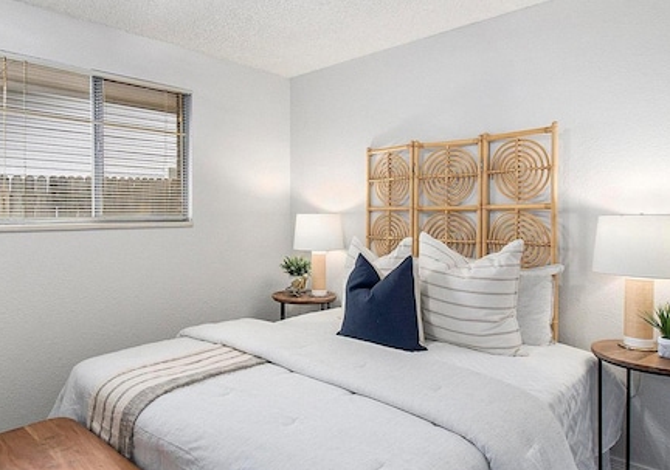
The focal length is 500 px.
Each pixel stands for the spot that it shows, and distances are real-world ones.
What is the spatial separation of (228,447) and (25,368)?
71.0 inches

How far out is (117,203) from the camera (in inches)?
119

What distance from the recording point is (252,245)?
3784 mm

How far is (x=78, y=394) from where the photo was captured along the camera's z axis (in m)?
1.97

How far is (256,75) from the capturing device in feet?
12.5

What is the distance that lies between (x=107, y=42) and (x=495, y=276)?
2553 millimetres

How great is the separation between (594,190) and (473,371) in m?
1.24

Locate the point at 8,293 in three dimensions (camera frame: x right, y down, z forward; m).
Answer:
(-1.74, 0.31, 2.48)

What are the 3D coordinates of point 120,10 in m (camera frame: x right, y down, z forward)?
(-1.19, -1.24, 2.68)

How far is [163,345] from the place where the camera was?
2.35 m

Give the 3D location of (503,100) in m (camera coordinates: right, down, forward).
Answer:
(0.94, -0.76, 2.99)

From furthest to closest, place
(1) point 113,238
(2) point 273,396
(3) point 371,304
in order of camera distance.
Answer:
(1) point 113,238, (3) point 371,304, (2) point 273,396

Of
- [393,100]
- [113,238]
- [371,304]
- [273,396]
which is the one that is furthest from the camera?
[393,100]

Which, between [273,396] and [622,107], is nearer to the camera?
[273,396]

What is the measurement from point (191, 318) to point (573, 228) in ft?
7.78

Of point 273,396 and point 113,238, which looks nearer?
point 273,396

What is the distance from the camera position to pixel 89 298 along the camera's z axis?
2.81m

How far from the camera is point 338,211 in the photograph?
3785 mm

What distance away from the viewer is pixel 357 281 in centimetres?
261

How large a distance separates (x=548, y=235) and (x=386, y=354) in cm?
118

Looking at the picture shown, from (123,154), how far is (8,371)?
144cm

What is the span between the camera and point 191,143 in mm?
3378

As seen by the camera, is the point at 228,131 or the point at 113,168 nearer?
the point at 113,168
